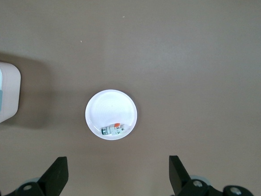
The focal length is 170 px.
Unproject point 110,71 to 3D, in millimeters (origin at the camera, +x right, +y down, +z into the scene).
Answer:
(-73, -94, 611)

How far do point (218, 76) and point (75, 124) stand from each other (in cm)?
55.0

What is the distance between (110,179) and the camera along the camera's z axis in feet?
2.204

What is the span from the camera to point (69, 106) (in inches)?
24.79

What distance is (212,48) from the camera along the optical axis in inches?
23.54

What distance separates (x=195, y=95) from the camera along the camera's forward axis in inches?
24.53

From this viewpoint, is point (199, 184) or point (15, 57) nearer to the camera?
point (199, 184)

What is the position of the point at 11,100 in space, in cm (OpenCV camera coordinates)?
(-39.3, 0.6, 55.9)

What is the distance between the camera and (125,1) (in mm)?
576

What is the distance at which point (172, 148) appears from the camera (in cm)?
65.3

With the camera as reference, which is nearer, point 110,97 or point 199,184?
point 199,184

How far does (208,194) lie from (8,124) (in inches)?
29.16

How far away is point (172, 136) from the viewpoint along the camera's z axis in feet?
2.120

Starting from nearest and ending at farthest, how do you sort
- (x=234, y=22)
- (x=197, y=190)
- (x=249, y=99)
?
(x=197, y=190), (x=234, y=22), (x=249, y=99)

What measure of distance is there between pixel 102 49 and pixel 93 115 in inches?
9.35

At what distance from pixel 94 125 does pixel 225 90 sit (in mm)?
491

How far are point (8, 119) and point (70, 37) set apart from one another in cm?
38.6

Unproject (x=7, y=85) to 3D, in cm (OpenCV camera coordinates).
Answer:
(-37.9, -3.9, 52.4)

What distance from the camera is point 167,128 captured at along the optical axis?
642mm

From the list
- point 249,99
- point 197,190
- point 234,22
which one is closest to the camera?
point 197,190

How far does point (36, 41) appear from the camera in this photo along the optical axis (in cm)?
59.6

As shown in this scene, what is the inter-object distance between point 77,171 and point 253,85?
0.732 m
